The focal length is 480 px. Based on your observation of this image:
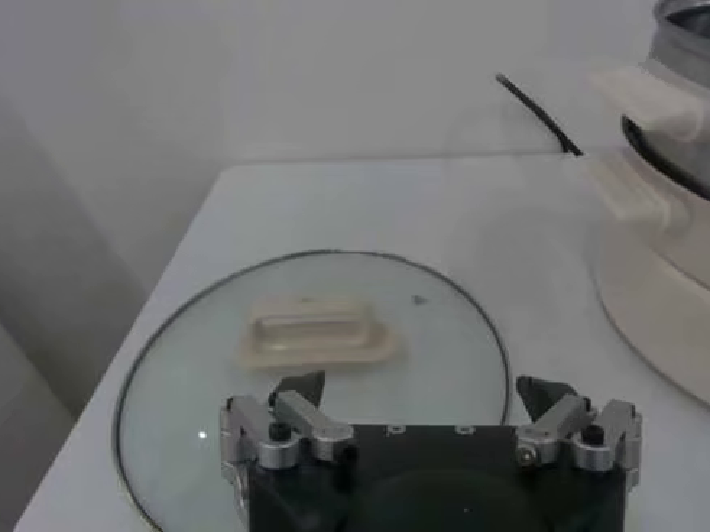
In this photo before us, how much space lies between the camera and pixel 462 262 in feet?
1.497

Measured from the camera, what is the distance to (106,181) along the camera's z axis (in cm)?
65.3

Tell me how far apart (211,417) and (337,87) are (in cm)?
39.7

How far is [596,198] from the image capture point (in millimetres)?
523

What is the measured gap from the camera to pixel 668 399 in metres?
0.322

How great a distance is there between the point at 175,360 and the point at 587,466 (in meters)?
0.321

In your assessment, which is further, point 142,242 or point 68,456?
point 142,242

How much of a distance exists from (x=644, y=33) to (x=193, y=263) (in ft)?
1.819

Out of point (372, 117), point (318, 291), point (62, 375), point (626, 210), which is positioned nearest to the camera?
point (626, 210)

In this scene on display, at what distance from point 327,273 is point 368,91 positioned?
0.823 ft

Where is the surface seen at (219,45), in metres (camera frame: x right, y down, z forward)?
(-0.150, -0.246, 0.544)

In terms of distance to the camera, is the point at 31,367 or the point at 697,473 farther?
the point at 31,367

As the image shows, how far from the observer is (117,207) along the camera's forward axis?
0.678m

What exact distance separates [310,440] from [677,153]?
26.8cm

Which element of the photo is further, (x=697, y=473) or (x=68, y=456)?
(x=68, y=456)

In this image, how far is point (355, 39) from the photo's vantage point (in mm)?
534

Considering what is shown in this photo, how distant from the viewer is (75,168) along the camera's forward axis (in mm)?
642

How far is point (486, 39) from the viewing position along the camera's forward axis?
0.526 metres

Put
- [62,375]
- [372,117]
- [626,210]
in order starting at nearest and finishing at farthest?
[626,210] < [372,117] < [62,375]

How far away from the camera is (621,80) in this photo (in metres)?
0.273

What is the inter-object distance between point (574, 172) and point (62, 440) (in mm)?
825

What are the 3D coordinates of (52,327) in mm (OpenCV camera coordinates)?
(-496, 101, 826)

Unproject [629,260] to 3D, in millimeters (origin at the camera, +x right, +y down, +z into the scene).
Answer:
(206, -4, 339)
